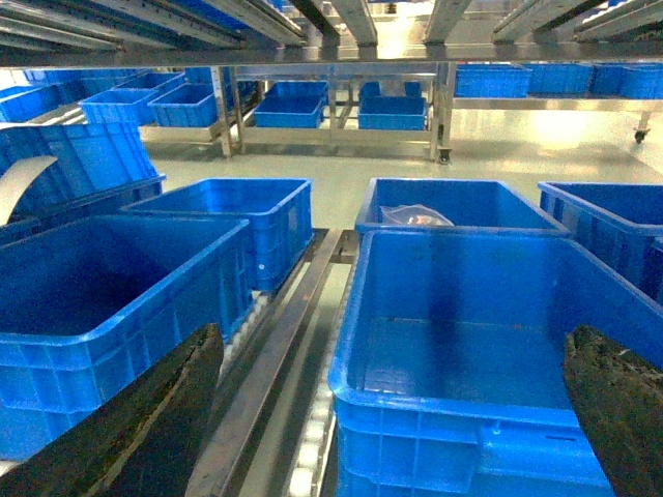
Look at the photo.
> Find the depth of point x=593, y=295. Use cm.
It's roughly 54.9 centimetres from the lens.
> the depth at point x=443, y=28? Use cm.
Roughly 72.2 centimetres from the viewpoint.
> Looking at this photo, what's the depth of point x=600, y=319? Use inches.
Looks like 20.8 inches.
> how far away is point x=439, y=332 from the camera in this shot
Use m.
Close to 0.695 metres.
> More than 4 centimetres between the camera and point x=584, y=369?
yes
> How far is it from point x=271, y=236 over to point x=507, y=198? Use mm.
approx 543 millimetres
